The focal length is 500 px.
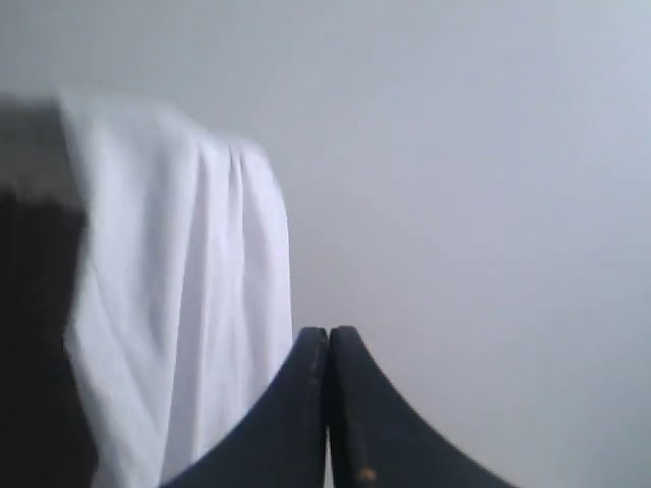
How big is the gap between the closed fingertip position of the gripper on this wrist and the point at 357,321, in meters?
0.515

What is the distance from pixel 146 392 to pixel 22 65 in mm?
392

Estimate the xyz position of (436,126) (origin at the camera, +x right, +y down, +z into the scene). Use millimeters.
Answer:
(139, -121, 616)

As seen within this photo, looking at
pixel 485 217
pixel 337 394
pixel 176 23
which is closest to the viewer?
pixel 337 394

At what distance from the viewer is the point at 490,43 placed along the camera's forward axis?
61.6cm

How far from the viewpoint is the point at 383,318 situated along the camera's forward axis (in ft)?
2.077

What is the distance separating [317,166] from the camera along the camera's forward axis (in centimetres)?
59.4

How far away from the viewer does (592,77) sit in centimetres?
63.6

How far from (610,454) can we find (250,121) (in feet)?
2.210

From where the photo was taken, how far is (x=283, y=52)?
1.860 feet

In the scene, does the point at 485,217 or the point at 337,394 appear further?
the point at 485,217

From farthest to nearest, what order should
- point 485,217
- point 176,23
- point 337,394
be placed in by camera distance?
point 485,217 > point 176,23 > point 337,394

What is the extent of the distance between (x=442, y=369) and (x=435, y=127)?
0.309 metres

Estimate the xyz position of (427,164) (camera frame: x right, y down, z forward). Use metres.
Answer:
(0.128, -0.075, 0.619)

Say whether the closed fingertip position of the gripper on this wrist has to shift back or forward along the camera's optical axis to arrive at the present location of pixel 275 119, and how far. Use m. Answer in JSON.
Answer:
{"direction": "forward", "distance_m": 0.453}

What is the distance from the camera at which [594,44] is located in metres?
0.630

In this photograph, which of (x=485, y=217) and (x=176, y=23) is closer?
(x=176, y=23)

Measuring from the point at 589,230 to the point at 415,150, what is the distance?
258 mm

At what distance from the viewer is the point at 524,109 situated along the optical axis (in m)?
0.630

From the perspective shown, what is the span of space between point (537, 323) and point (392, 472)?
67.0 centimetres

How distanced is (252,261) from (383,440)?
36.1 centimetres

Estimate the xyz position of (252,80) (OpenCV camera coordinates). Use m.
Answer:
(-0.079, -0.161, 0.561)

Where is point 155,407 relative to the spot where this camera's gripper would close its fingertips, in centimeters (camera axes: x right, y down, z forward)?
(-9.8, 7.5, 17.6)

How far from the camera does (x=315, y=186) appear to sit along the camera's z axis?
0.597m

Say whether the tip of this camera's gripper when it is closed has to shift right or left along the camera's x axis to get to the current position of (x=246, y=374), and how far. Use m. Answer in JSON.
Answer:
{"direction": "left", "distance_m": 0.063}

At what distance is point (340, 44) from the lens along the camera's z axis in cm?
58.5
